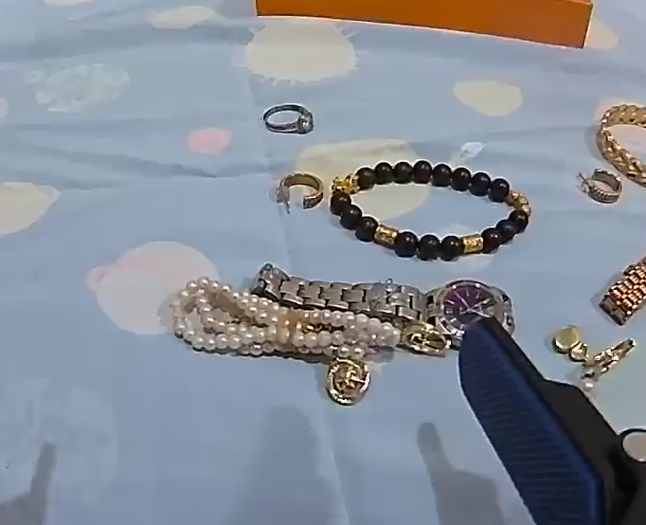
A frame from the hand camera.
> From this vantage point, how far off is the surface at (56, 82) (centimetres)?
~27.9 centimetres
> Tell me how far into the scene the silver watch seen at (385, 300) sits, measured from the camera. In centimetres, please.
~18.0 centimetres
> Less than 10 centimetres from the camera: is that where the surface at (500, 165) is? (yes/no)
No
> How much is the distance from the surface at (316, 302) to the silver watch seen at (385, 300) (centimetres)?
~2.1 centimetres
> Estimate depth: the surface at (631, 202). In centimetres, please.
~22.4 centimetres
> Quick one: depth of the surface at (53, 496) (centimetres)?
~13.9 centimetres
